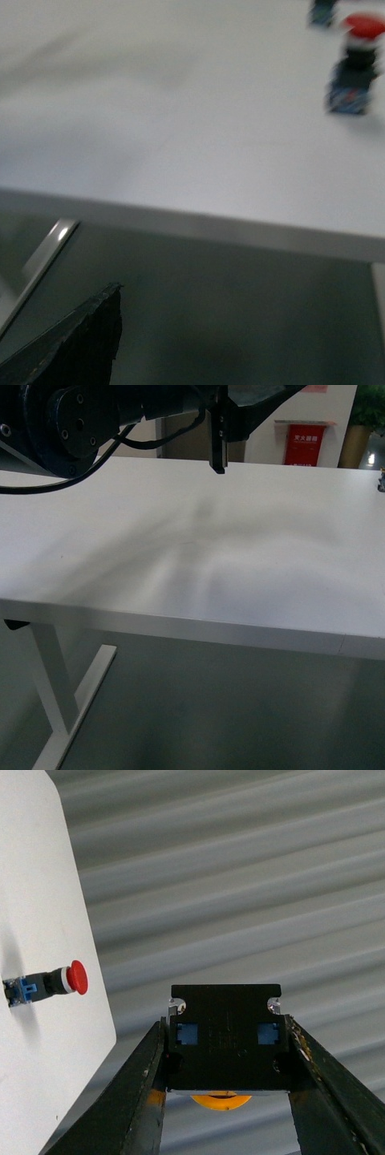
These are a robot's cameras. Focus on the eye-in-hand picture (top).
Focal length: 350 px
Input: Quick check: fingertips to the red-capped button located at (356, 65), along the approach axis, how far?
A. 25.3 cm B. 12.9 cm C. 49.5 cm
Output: A
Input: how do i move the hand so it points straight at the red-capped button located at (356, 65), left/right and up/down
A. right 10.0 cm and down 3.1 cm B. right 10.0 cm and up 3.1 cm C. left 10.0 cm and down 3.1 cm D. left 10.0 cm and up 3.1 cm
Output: B
